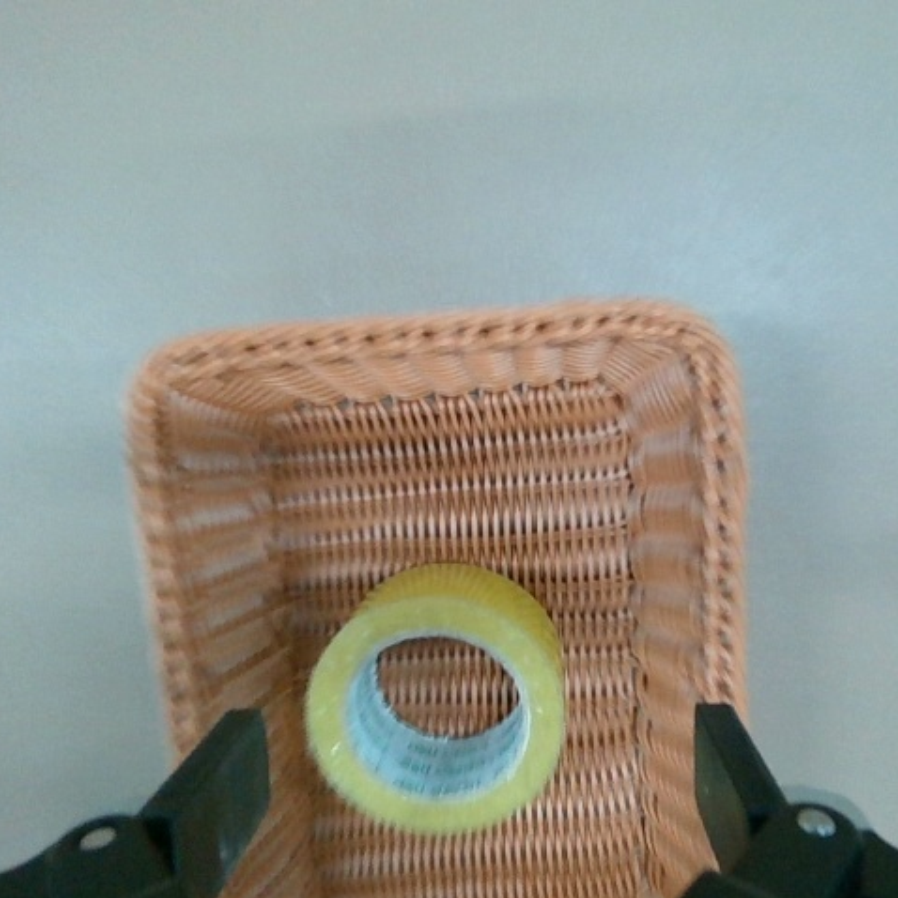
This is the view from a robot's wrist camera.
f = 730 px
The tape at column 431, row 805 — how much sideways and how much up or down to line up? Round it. Along its own axes, the gripper should go toward the tape by 3 cm to the left and 11 cm down.
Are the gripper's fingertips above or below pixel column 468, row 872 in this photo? In the photo, the gripper's fingertips are above pixel column 468, row 872.
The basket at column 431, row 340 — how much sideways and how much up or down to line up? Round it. Along its own axes, the gripper should go toward the basket by 3 cm to the left and 9 cm up.
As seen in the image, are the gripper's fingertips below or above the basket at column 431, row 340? The gripper's fingertips appear below the basket at column 431, row 340 in the image.
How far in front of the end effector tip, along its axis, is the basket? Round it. The approach depth from the fingertips to the basket is about 13 cm.
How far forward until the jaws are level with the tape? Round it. Along the tool axis, the tape sits beyond the tool tip by 15 cm.
